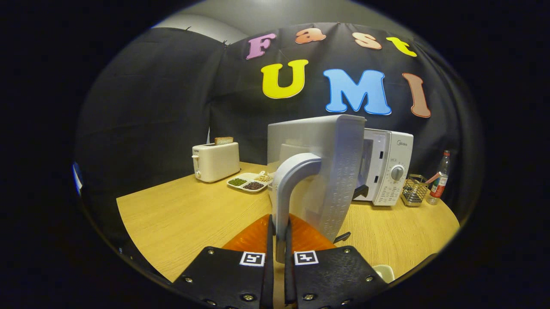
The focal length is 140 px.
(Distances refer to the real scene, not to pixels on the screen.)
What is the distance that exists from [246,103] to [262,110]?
13.5 cm

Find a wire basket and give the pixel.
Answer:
(414, 190)

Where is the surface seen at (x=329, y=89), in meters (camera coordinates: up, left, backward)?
(0.417, -0.257, -0.600)

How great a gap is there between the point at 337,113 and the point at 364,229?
23.21 inches

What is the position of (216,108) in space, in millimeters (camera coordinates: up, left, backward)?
(434, 454, -893)

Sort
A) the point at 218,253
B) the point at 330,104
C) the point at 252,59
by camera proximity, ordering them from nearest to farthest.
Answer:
1. the point at 218,253
2. the point at 330,104
3. the point at 252,59

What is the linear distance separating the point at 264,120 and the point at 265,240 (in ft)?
2.554

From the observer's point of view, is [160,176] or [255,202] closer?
[255,202]

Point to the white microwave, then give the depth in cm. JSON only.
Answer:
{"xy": [389, 169], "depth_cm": 27.9}

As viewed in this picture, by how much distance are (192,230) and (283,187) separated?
0.294 m

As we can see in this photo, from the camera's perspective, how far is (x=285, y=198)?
108mm

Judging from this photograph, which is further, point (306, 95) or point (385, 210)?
point (306, 95)

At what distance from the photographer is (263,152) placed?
833 millimetres

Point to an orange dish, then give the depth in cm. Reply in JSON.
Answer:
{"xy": [253, 238], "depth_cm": 9.0}

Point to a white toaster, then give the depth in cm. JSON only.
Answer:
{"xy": [216, 161], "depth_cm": 52.9}

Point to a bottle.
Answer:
(439,178)

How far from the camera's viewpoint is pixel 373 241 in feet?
0.640

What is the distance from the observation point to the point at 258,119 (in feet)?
2.634

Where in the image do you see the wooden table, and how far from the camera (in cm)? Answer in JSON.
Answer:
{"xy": [180, 214], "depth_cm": 29.3}

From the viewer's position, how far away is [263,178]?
1.803 ft

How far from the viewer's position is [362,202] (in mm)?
359

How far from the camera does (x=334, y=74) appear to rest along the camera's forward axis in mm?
560

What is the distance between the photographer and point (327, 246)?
0.249 feet
